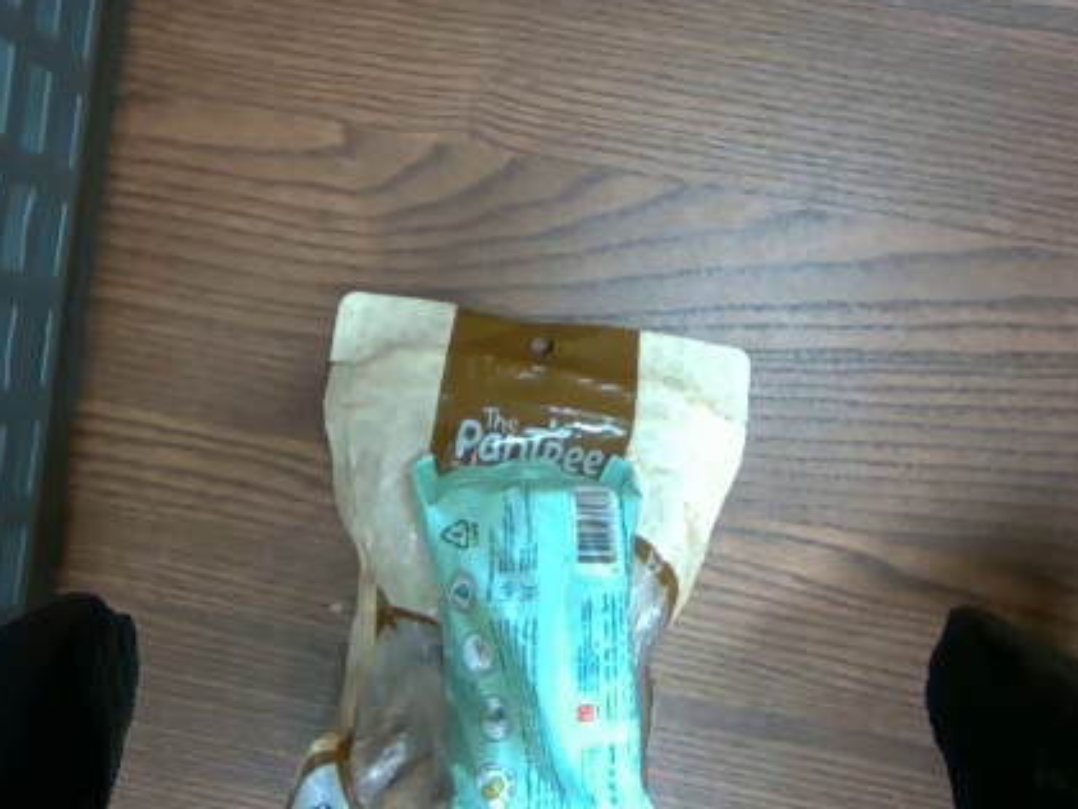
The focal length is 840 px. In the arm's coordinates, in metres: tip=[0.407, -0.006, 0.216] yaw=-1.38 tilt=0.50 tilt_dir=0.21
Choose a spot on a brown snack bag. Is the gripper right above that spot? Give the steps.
Brown snack bag: at (472, 387)
Where the gripper would land: (522, 474)
Gap right in the picture ~ -0.018 m
Gap up in the picture ~ 0.028 m
Picture right, in the arm's axes = (cos(yaw), sin(yaw)) = (cos(-1.38), sin(-1.38)) = (0.190, -0.982)
Picture up, in the arm's axes = (-sin(yaw), cos(yaw)) = (0.982, 0.190)
Move = gap right * picture right + gap up * picture up = -0.018 * (0.190, -0.982) + 0.028 * (0.982, 0.190) = (0.024, 0.023) m
New position = tip + move = (0.407, -0.006) + (0.024, 0.023) = (0.431, 0.017) m
Distance to move = sqrt(0.024**2 + 0.023**2) = 0.033 m
Lined up (within 0.02 m)? 0.033 >= 0.02, so no
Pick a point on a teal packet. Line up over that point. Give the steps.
Teal packet: at (528, 523)
Where the gripper would land: (522, 474)
Gap right in the picture ~ 0.001 m
Gap up in the picture ~ -0.015 m
Picture right, in the arm's axes = (cos(yaw), sin(yaw)) = (cos(-1.38), sin(-1.38)) = (0.190, -0.982)
Picture up, in the arm's axes = (-sin(yaw), cos(yaw)) = (0.982, 0.190)
Move = gap right * picture right + gap up * picture up = 0.001 * (0.190, -0.982) + (-0.015) * (0.982, 0.190) = (-0.015, -0.004) m
New position = tip + move = (0.407, -0.006) + (-0.015, -0.004) = (0.392, -0.010) m
Distance to move = sqrt((-0.015)**2 + (-0.004)**2) = 0.016 m
Lined up before the move (within 0.02 m)? 0.016 < 0.02, so yes
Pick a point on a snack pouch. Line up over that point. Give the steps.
Snack pouch: at (546, 410)
Where the gripper would land: (522, 474)
Gap right in the picture ~ 0.008 m
Gap up in the picture ~ 0.021 m
Picture right, in the arm's axes = (cos(yaw), sin(yaw)) = (cos(-1.38), sin(-1.38)) = (0.190, -0.982)
Picture up, in the arm's axes = (-sin(yaw), cos(yaw)) = (0.982, 0.190)
Move = gap right * picture right + gap up * picture up = 0.008 * (0.190, -0.982) + 0.021 * (0.982, 0.190) = (0.022, -0.004) m
New position = tip + move = (0.407, -0.006) + (0.022, -0.004) = (0.429, -0.010) m
Distance to move = sqrt(0.022**2 + (-0.004)**2) = 0.022 m
Lined up before the move (within 0.02 m)? 0.022 >= 0.02, so no
